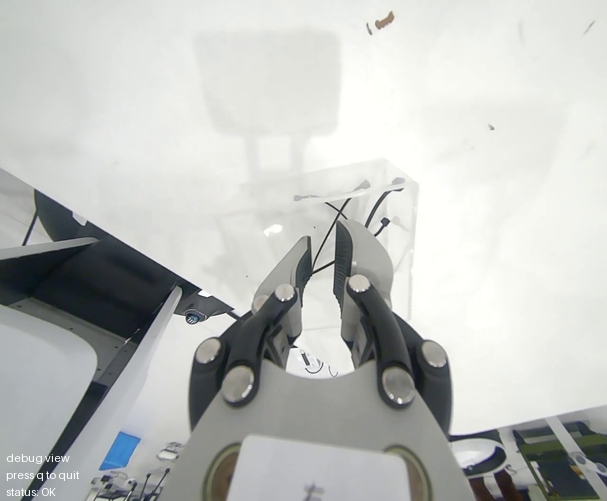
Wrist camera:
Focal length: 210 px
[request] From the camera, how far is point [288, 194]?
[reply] 0.132 m
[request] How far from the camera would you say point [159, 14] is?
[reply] 0.091 m
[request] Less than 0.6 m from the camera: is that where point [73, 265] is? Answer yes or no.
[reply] yes
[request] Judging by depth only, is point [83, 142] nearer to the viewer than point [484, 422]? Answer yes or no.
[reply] yes
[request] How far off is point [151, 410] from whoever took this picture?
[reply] 1.704 m
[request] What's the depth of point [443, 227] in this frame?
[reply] 0.145 m
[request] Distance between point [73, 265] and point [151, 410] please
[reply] 2.110 m
